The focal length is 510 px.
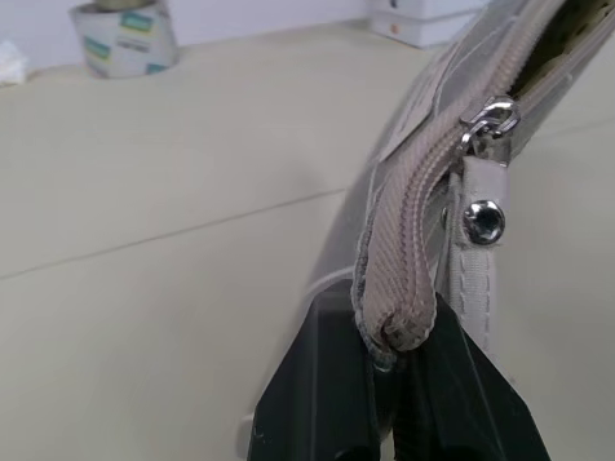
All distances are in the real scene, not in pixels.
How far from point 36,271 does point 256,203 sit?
0.385 ft

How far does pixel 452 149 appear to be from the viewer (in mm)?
84

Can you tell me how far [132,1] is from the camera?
1.613 feet

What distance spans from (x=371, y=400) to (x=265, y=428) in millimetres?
13

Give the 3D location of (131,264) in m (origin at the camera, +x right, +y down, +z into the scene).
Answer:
(-0.087, 0.017, 0.254)

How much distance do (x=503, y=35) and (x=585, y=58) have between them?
2.2 centimetres

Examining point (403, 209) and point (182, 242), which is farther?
point (182, 242)

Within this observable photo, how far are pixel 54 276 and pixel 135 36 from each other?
1.058ft

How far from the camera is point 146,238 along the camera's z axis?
273 millimetres

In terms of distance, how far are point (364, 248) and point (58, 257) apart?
0.231 metres

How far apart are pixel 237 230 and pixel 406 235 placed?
0.673 ft

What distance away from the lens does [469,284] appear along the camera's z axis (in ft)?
0.279

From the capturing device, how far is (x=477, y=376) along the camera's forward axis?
6.5 cm

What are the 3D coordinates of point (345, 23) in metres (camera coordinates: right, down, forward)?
(0.047, -0.252, 0.631)

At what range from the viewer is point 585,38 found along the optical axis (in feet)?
0.327

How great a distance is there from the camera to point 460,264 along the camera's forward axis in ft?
0.278

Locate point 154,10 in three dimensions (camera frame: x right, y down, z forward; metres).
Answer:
(-0.145, -0.209, 0.499)

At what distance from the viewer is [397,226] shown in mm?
75

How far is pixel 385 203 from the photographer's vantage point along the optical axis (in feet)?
0.256
